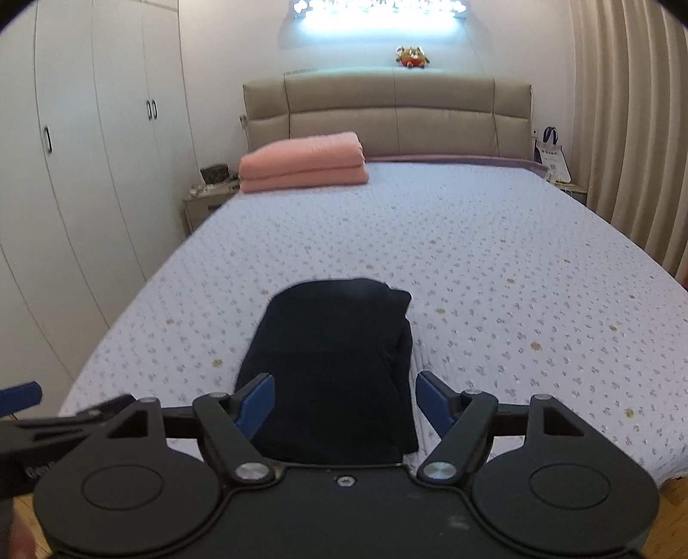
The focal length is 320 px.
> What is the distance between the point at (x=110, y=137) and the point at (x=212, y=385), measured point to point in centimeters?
161.8
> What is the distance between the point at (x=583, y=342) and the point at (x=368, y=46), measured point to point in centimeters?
215.5
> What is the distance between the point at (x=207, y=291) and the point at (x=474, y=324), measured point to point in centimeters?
60.8
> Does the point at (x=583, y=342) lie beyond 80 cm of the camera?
no
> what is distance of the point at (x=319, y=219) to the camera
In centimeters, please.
106.5
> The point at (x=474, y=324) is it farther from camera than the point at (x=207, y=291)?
no
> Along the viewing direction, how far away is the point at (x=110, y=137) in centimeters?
119.4
